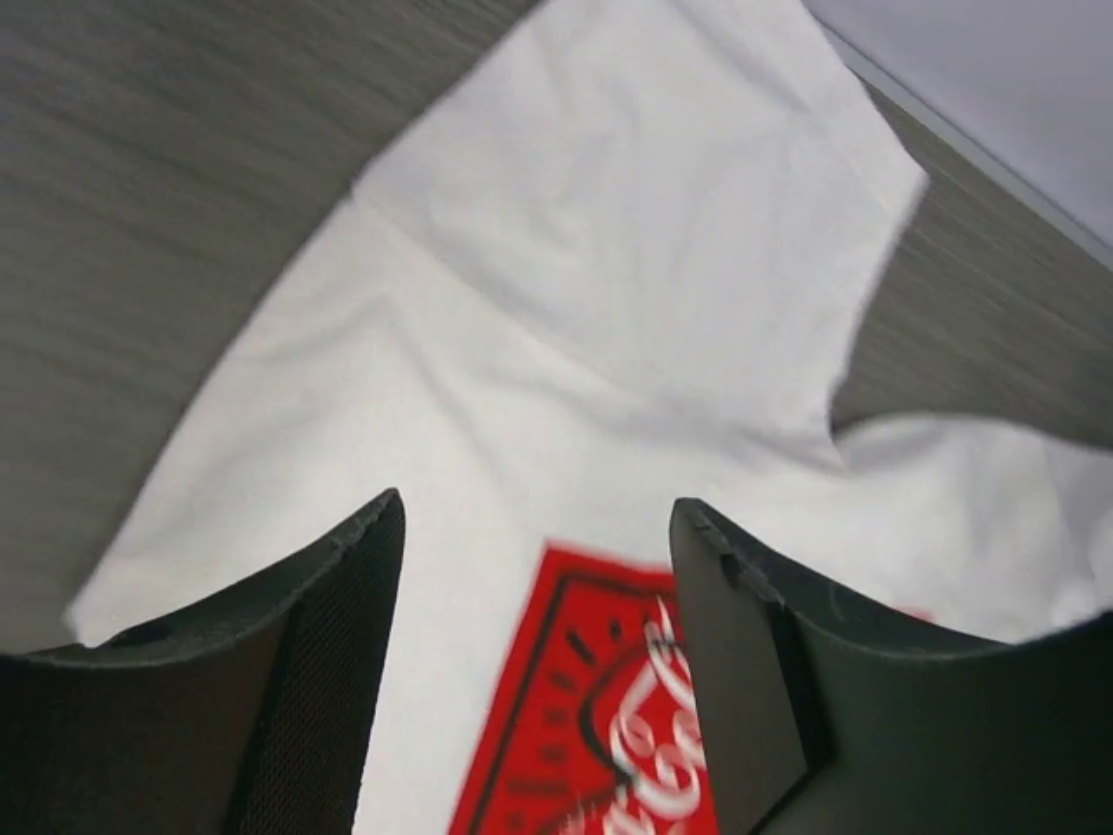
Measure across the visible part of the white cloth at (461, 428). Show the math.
Real span ≈ 34.1 cm
Endpoints: (114, 545), (872, 290)
Span in pixels = √((872 - 114)² + (545 - 290)²) = 800 px
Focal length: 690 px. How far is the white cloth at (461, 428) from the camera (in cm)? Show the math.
Depth = focal length × real span / span in pixels = 690 × 34.1 / 800 = 29.4 cm
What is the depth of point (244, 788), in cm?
6.9
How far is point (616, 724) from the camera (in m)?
0.339
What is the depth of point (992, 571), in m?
0.397
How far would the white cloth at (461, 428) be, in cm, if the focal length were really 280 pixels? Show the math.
Depth = focal length × real span / span in pixels = 280 × 34.1 / 800 = 11.9 cm
